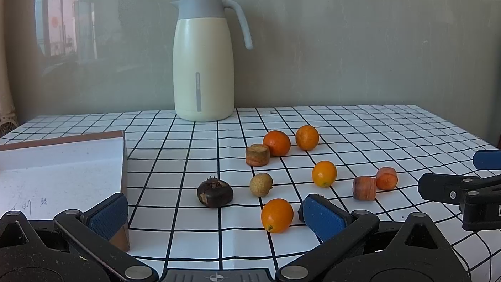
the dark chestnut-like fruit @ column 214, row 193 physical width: 0.04 m
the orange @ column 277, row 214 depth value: 0.23 m
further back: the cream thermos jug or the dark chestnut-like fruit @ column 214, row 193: the cream thermos jug
